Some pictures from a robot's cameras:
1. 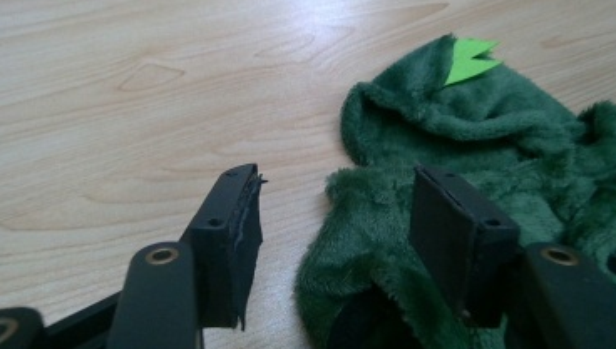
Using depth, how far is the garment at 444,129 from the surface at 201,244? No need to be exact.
I get 121 millimetres.
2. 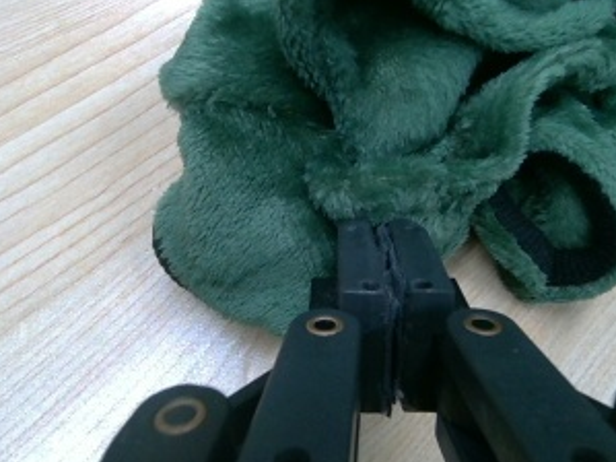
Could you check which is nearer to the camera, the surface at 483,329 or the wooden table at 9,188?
Closer: the surface at 483,329
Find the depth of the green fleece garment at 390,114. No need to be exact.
I'd estimate 114 millimetres.
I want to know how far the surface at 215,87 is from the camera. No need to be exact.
Roughly 92 millimetres.
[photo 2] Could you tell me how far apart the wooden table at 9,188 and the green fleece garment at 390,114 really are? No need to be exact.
Just about 120 millimetres.
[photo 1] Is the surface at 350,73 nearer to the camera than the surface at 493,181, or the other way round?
The surface at 493,181, it seems.
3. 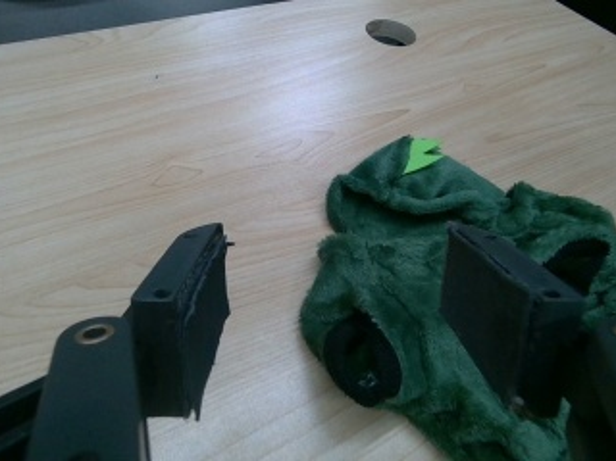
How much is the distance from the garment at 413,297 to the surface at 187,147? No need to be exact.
I'd say 171 millimetres.
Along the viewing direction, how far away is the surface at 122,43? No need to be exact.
The surface at 122,43 sits about 334 millimetres away.
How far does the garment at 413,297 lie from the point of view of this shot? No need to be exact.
204 millimetres from the camera.
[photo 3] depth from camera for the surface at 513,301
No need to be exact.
Estimated at 75 millimetres.
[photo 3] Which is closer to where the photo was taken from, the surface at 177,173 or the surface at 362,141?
Should be the surface at 177,173.
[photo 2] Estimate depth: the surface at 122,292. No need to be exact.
Roughly 135 millimetres.
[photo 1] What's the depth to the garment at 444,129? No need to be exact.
That's 157 millimetres.
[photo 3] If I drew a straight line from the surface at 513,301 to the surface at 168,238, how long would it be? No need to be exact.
Somewhere around 192 millimetres.
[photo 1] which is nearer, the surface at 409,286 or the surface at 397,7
Going with the surface at 409,286.
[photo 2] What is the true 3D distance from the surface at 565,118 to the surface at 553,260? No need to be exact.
~42 millimetres
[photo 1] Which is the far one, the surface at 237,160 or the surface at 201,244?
That would be the surface at 237,160.
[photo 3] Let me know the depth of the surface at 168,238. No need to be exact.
Approximately 229 millimetres.
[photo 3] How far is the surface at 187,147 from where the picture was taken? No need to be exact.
It's 273 millimetres away.
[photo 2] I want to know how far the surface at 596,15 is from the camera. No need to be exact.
That's 117 millimetres.
